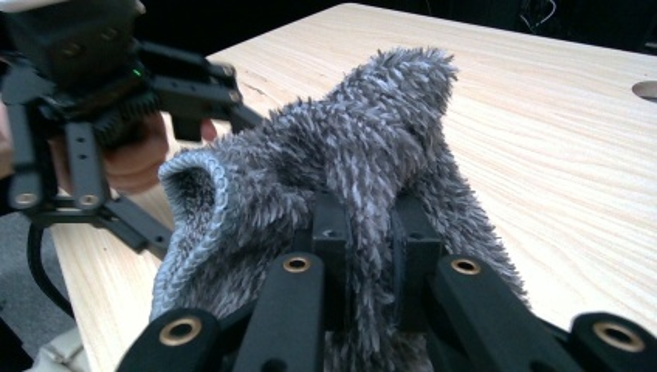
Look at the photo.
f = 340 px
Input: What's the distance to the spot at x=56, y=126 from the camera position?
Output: 0.167 meters
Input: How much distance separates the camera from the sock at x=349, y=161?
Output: 0.083 meters
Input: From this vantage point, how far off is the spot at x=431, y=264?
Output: 0.072 meters
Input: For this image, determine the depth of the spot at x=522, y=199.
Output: 0.252 meters
